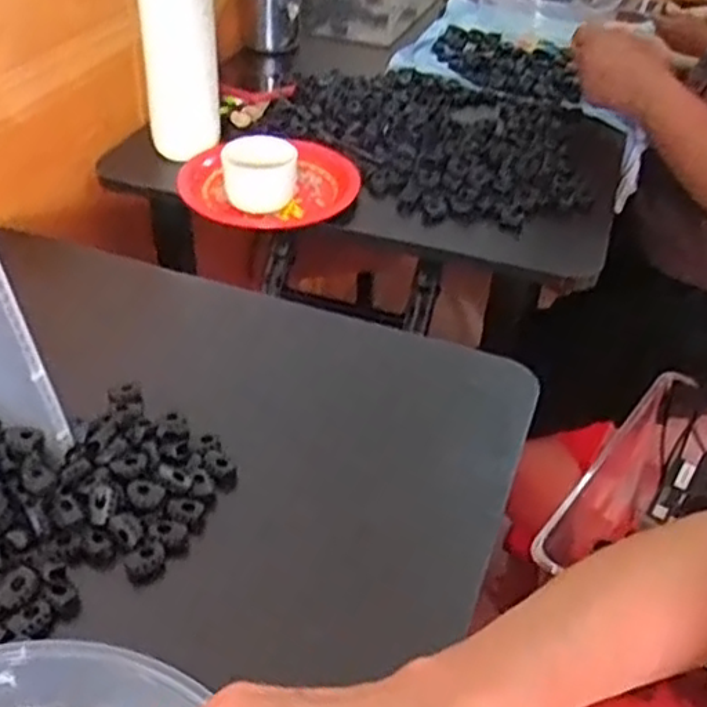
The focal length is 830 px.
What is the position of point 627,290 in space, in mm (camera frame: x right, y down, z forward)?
(335, -77, 1017)

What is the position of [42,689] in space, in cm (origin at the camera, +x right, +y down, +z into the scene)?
(-14.5, 15.7, 38.1)

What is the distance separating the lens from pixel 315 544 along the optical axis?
0.506m

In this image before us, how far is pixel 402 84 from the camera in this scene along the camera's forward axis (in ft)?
3.196

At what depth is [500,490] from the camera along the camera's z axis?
524 mm

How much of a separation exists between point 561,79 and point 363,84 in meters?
0.289

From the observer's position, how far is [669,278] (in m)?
0.990

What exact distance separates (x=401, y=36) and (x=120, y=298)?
745mm

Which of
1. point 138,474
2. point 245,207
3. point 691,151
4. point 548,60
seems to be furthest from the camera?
point 548,60

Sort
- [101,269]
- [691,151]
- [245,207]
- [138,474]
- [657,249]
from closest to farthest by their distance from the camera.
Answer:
1. [138,474]
2. [101,269]
3. [245,207]
4. [691,151]
5. [657,249]

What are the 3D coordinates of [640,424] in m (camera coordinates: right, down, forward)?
(0.301, 0.075, 0.876)

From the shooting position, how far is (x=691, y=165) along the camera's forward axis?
88.3 cm

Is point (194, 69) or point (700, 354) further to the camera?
point (700, 354)

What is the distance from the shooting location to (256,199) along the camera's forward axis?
0.768 meters

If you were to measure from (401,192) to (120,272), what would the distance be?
0.281 meters

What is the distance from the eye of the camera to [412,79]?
3.356ft

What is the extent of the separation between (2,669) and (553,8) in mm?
1231

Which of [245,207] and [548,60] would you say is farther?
[548,60]

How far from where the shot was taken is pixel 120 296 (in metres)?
0.688

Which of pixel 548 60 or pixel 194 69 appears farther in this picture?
pixel 548 60

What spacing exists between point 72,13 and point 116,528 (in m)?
0.551

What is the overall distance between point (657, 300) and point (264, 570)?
684mm

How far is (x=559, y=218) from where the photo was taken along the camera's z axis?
2.603 ft
